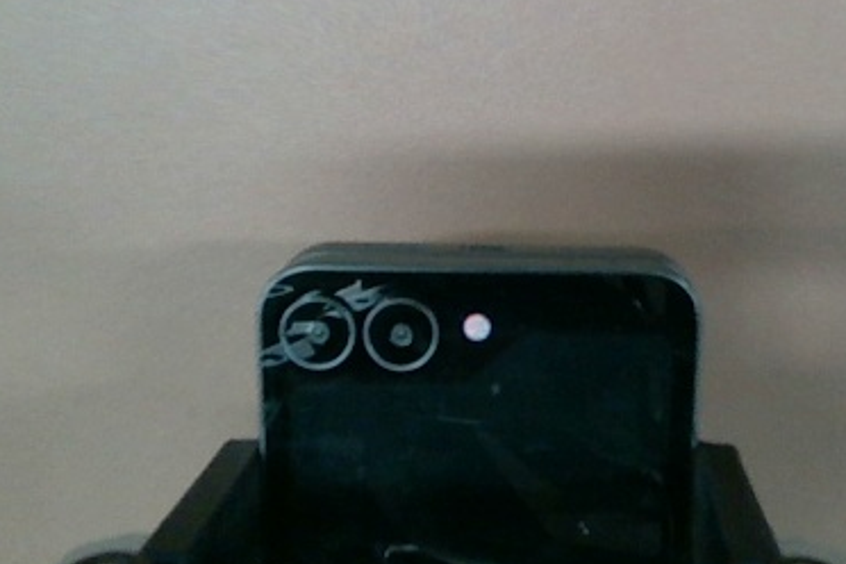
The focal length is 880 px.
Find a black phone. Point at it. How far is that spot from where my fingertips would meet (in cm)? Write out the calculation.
Where the fingertips would meet: at (486, 480), depth: about 16.4 cm
Black phone: at (480, 408), depth: about 14.4 cm
Ahead = object depth - fingertip depth = 14.4 - 16.4 = -2.0 cm
Right of the fingertips: about 0.0 cm
Down from the fingertips: about -1.9 cm
Distance = sqrt(ahead^2 + right^2 + down^2) = sqrt((-2.0)^2 + 0.0^2 + (-1.9)^2) = 2.8 cm
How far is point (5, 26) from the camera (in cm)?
19.2
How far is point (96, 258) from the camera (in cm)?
19.9
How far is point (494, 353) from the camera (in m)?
0.143
